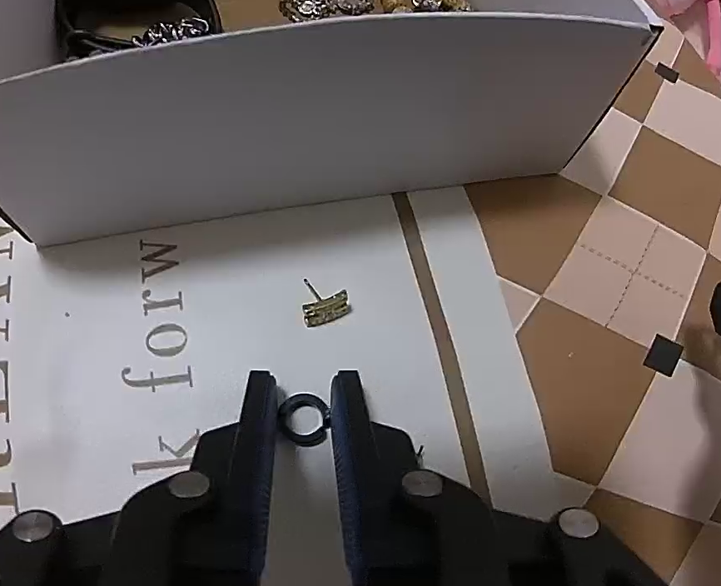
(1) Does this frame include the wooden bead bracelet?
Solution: No.
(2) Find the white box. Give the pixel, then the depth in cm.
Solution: (280, 120), 10.9 centimetres
